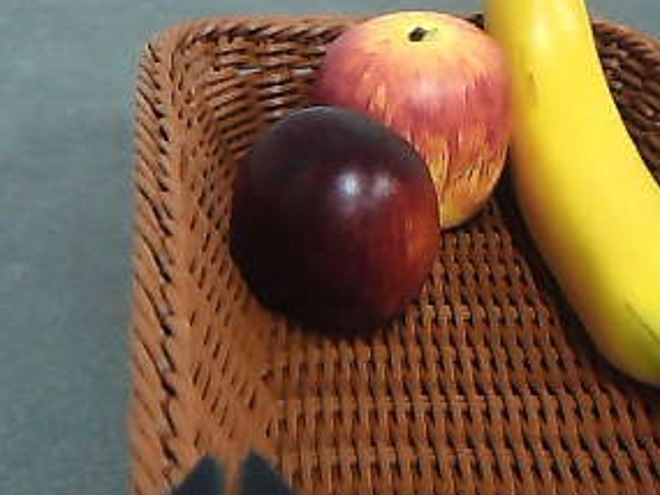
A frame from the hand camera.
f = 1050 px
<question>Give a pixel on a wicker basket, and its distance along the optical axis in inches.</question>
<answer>[496, 486], 11 in</answer>
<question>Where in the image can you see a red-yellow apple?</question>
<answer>[418, 100]</answer>
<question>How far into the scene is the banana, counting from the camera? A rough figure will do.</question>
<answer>Close to 13 in.</answer>
